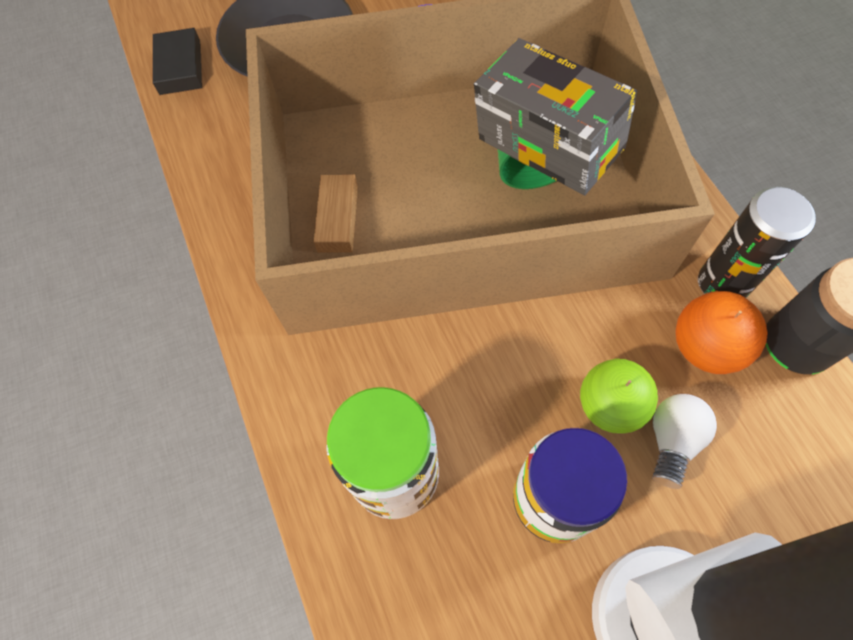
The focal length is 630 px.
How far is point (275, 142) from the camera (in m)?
0.680
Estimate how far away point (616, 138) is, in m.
0.577
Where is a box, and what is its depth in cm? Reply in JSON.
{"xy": [553, 114], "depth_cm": 54.8}
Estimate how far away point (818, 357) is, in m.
0.571
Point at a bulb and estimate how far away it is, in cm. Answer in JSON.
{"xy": [680, 436], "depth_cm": 54.8}
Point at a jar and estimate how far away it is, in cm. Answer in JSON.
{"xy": [569, 485], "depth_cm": 46.4}
